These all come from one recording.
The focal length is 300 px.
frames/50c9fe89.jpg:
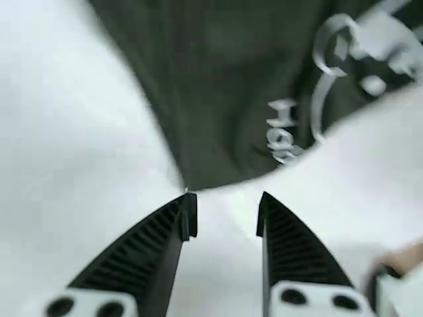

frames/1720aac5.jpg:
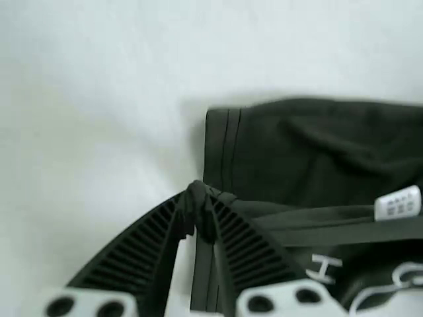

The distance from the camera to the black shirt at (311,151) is 0.18 m.
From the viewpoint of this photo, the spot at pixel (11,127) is 0.20 m away.
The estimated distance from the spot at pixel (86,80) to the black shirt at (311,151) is 0.15 m.
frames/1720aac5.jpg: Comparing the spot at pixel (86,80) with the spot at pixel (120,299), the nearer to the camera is the spot at pixel (120,299).
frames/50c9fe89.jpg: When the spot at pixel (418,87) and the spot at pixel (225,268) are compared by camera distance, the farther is the spot at pixel (225,268).
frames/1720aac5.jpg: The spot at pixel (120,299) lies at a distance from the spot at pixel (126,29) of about 0.16 m.
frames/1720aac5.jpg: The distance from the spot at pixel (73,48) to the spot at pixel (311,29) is 0.14 m.
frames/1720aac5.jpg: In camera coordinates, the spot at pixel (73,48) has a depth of 0.18 m.
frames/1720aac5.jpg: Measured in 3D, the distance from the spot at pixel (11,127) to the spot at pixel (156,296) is 0.18 m.
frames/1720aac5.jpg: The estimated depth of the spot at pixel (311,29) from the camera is 0.17 m.
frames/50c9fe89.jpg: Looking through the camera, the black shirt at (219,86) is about 0.21 m away.
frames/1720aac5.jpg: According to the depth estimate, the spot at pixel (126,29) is 0.18 m from the camera.
